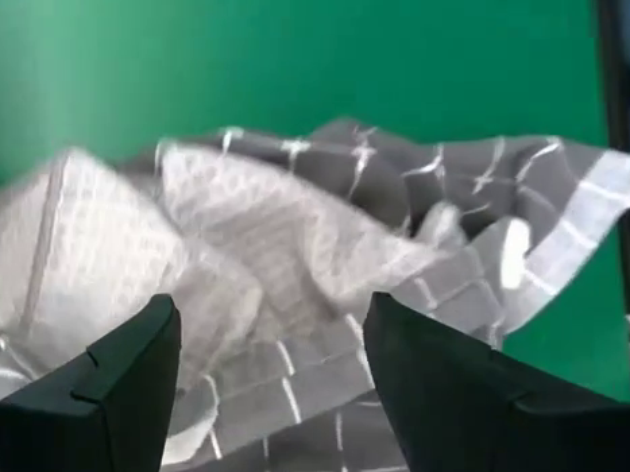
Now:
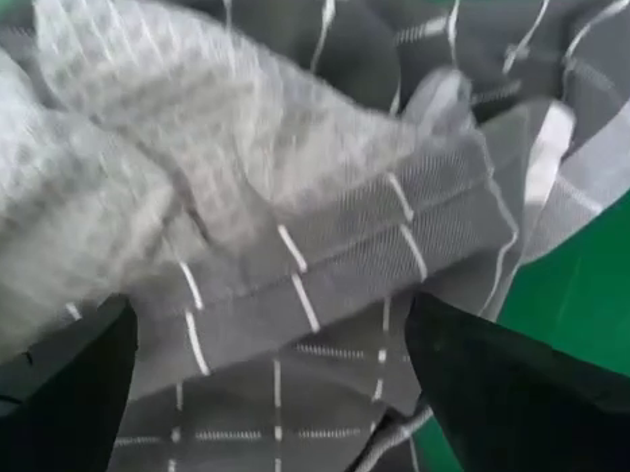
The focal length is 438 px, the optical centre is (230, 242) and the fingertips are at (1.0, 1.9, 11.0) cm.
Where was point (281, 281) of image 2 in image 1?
[348, 352]
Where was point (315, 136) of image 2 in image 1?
[358, 250]
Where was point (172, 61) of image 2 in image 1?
[258, 200]
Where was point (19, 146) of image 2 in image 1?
[166, 263]
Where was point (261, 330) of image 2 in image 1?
[336, 390]
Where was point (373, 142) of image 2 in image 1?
[404, 255]
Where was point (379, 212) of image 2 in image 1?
[414, 303]
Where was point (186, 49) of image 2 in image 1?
[270, 192]
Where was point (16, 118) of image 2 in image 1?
[166, 243]
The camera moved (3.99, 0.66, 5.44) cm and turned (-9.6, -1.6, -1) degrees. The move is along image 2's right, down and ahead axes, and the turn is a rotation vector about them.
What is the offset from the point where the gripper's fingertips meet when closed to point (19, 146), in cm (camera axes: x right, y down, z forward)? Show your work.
Same point in image 1: (166, 263)
Lens distortion: small
Corrected for the turn = (166, 263) rotated by (9.6, 1.6, 1) degrees = (178, 188)
Parallax in x = 178 - 19 = 159 px
Pixels from centre = 178 - 230 = -52 px
Depth = (focal length * move right - pixels from centre * move ahead) / parallax = (438 * 3.99 - (-52) * 5.44) / 159 = (1747.62 - (-282.88)) / 159 = 2030.5 / 159 = 12.8 cm
Right of the camera = (x - centre x) * depth / focal length = (19 - 230) * 12.8 / 438 = -6.2 cm
Down from the camera = (y - centre y) * depth / focal length = (146 - 242) * 12.8 / 438 = -2.8 cm
From the fingertips = (right, down, depth) - fingertips = (-6.2, -2.8, 12.8) - (1.0, 1.9, 11.0) = (-7.2, -4.7, 1.8) cm
Would the fingertips close on that exact spot? no
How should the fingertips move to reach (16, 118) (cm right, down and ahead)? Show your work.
Same point in image 1: (166, 243)
Lens distortion: small
Corrected for the turn = (166, 243) rotated by (9.6, 1.6, 1) degrees = (178, 168)
Parallax in x = 178 - 16 = 162 px
Pixels from centre = 178 - 230 = -52 px
Depth = (focal length * move right - pixels from centre * move ahead) / parallax = (438 * 3.99 - (-52) * 5.44) / 162 = (1747.62 - (-282.88)) / 162 = 2030.5 / 162 = 12.5 cm
Right of the camera = (x - centre x) * depth / focal length = (16 - 230) * 12.5 / 438 = -6.1 cm
Down from the camera = (y - centre y) * depth / focal length = (118 - 242) * 12.5 / 438 = -3.5 cm
From the fingertips = (right, down, depth) - fingertips = (-6.1, -3.5, 12.5) - (1.0, 1.9, 11.0) = (-7.1, -5.4, 1.5) cm
Would the fingertips close on that exact spot? no
